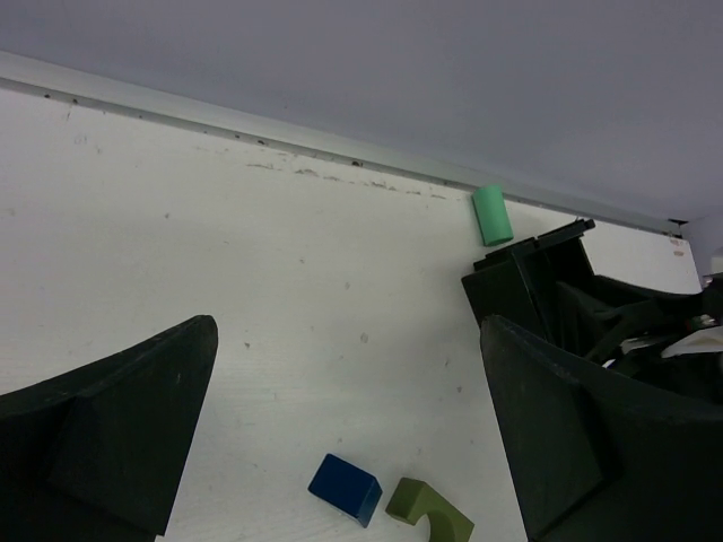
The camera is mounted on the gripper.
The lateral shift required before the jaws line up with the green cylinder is 5 inches right.
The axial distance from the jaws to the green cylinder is 11 inches.
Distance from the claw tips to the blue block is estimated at 8 inches.
